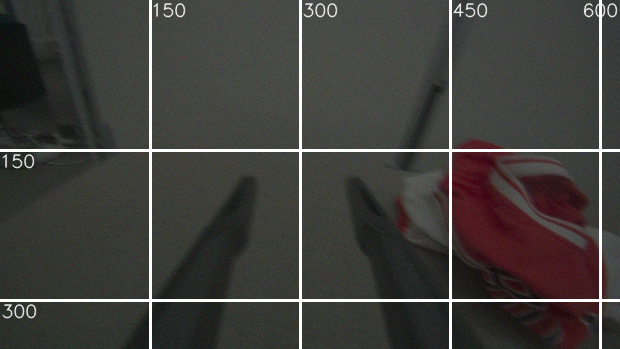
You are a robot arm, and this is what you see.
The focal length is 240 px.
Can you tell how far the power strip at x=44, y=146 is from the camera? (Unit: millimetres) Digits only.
1005
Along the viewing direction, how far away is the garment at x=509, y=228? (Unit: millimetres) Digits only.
185
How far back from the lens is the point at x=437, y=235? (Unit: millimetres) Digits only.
237
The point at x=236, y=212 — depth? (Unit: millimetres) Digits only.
84
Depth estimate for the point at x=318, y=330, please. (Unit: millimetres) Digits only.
184
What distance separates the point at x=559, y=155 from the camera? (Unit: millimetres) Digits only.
679
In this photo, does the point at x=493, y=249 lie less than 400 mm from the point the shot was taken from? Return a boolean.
True
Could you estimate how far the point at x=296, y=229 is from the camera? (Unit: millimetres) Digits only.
272
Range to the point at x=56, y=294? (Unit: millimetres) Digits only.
181
